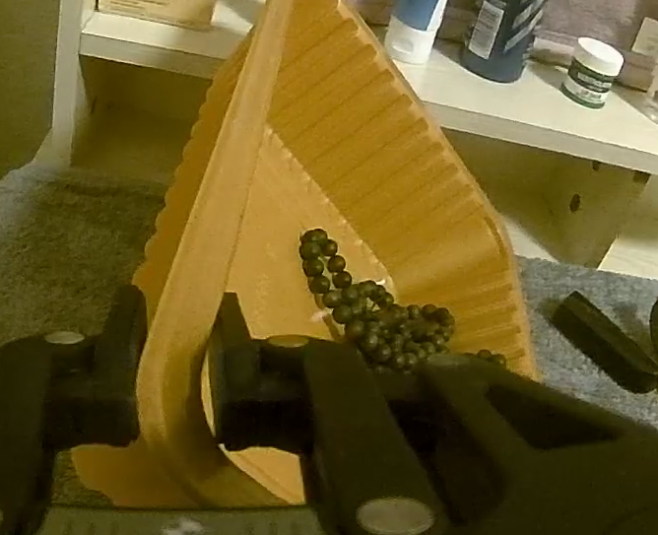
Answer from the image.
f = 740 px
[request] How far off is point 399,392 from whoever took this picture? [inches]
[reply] 3.6 inches
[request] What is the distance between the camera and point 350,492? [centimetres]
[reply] 7.0 centimetres
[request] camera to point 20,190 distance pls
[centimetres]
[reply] 37.3 centimetres
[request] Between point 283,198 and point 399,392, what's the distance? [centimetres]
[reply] 24.9 centimetres
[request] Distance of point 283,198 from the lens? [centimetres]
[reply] 33.4 centimetres
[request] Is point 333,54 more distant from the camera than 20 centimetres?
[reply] Yes
